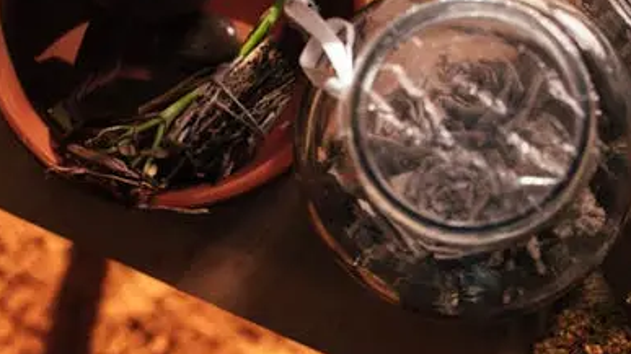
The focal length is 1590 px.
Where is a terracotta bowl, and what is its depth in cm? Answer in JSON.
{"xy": [62, 12], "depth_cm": 79.8}
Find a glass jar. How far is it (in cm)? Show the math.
Pixel: (467, 144)
Endpoints: (287, 17), (620, 229)
Apparent size = sqrt((620 - 287)^2 + (229 - 17)^2) = 395 px
Physical size: about 16.5 cm
Depth = focal length * physical size / apparent size = 1590 * 16.5 / 395 = 66.4 cm
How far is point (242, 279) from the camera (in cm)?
80.6
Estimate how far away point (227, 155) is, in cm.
77.9
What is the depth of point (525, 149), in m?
0.65
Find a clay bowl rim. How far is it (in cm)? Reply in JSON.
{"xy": [36, 123], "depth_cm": 76.5}
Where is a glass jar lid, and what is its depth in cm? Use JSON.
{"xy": [472, 118], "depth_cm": 66.2}
